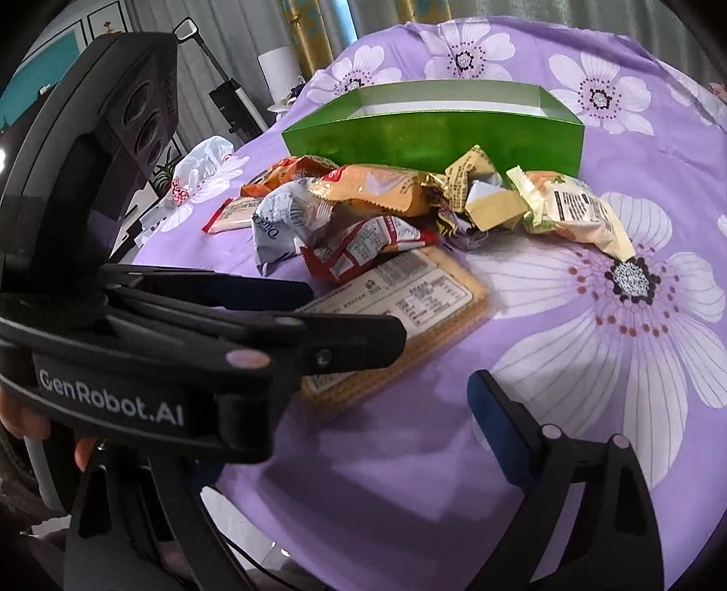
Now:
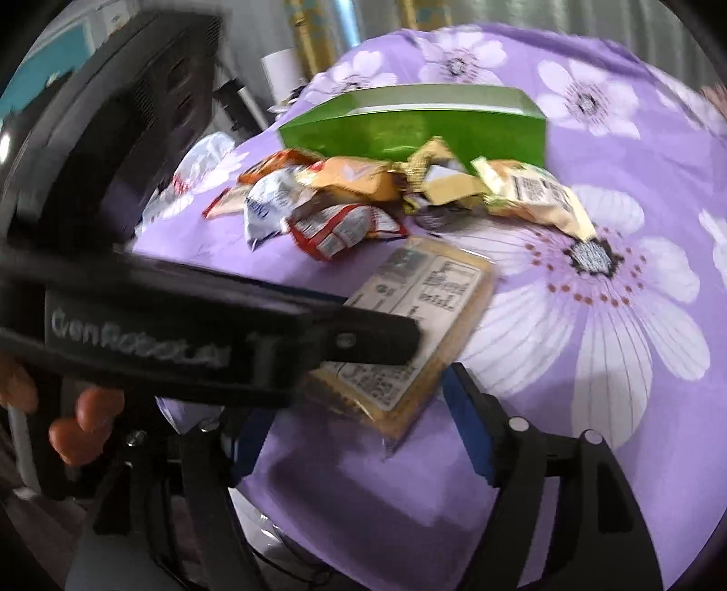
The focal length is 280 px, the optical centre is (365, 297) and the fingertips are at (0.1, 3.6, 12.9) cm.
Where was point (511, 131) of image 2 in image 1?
[544, 136]
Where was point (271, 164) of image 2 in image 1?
[278, 173]
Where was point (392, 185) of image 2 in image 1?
[424, 199]
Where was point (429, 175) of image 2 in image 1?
[470, 193]
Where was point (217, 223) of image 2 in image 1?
[221, 240]
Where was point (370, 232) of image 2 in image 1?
[388, 245]
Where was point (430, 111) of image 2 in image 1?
[451, 112]
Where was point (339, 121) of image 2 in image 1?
[350, 123]
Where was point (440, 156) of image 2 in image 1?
[482, 169]
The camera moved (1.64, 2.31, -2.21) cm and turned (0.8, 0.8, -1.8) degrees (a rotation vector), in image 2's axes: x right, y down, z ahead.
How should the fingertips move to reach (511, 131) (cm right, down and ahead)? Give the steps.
In image 1: (544, 136)
Lens distortion: too large to triangulate
Depth ≈ 17.4 cm
Right of the camera ≈ 11.9 cm
Down from the camera ≈ -13.4 cm
Offset = (right, down, depth) − fingertips = (11.9, -13.4, 17.4) − (0.1, 3.6, 12.9) = (11.8, -17.0, 4.5) cm
Would the fingertips close on that exact spot? no
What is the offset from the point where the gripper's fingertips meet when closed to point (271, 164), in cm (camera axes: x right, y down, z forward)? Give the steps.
In image 1: (278, 173)
Lens distortion: too large to triangulate
Depth ≈ 23.9 cm
Right of the camera ≈ -9.1 cm
Down from the camera ≈ -12.9 cm
Offset = (right, down, depth) − fingertips = (-9.1, -12.9, 23.9) − (0.1, 3.6, 12.9) = (-9.2, -16.5, 11.0) cm
Would the fingertips close on that exact spot? no
